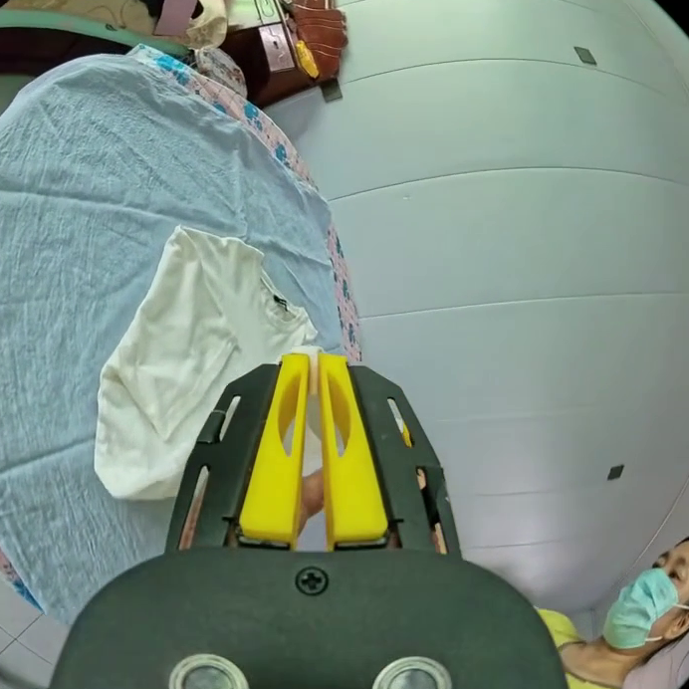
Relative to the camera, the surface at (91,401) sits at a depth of 10.9 in.
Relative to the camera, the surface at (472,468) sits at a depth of 71.6 in.
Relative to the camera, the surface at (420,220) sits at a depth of 56.9 in.
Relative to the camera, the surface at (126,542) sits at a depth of 10.5 in.
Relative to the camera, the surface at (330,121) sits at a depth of 53.9 in.
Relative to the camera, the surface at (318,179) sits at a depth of 58.7 in.
